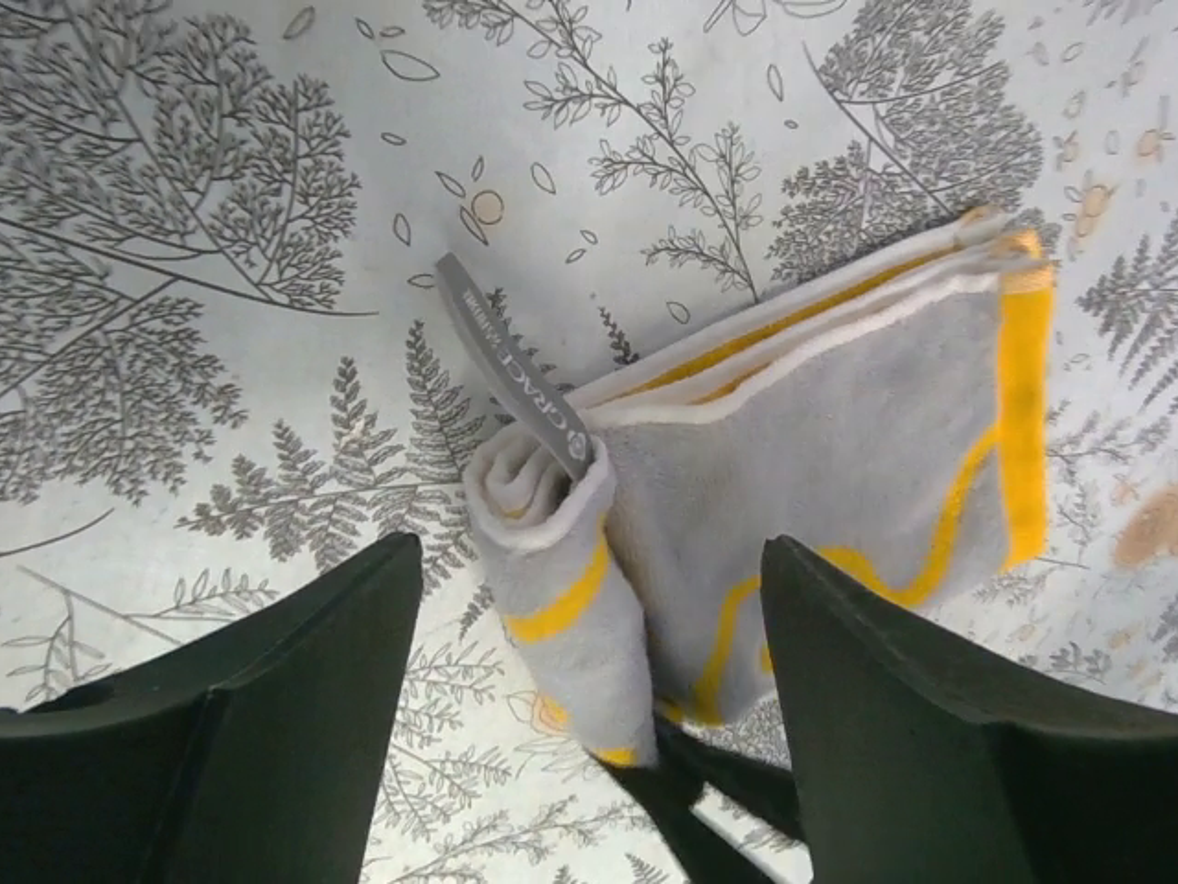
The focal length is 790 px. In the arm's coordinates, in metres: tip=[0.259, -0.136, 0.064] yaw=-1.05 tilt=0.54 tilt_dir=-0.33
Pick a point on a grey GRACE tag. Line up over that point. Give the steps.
Grey GRACE tag: at (532, 400)
Spot straight below the gripper: (490, 412)
Error right in the image ≈ 0.009 m
Error up in the image ≈ 0.005 m
Image right, in the arm's axes = (cos(yaw), sin(yaw)) = (cos(-1.05), sin(-1.05)) = (0.498, -0.867)
Image up, in the arm's axes = (-sin(yaw), cos(yaw)) = (0.867, 0.498)
Move = error right * image right + error up * image up = 0.009 * (0.498, -0.867) + 0.005 * (0.867, 0.498) = (0.009, -0.005) m
Goal = tip + move = (0.259, -0.136) + (0.009, -0.005) = (0.268, -0.141) m
Length of the move = sqrt(0.009^2 + (-0.005)^2) = 0.010 m
Lined up to begin with (within 0.02 m)? 0.010 < 0.02, so yes
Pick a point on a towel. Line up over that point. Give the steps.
Towel: at (831, 424)
Spot straight below the gripper: (490, 412)
Error right in the image ≈ 0.099 m
Error up in the image ≈ -0.020 m
Image right, in the arm's axes = (cos(yaw), sin(yaw)) = (cos(-1.05), sin(-1.05)) = (0.498, -0.867)
Image up, in the arm's axes = (-sin(yaw), cos(yaw)) = (0.867, 0.498)
Move = error right * image right + error up * image up = 0.099 * (0.498, -0.867) + (-0.020) * (0.867, 0.498) = (0.032, -0.096) m
Goal = tip + move = (0.259, -0.136) + (0.032, -0.096) = (0.291, -0.232) m
Length of the move = sqrt(0.032^2 + (-0.096)^2) = 0.101 m
Lined up to begin with (within 0.02 m)? 0.101 >= 0.02, so no
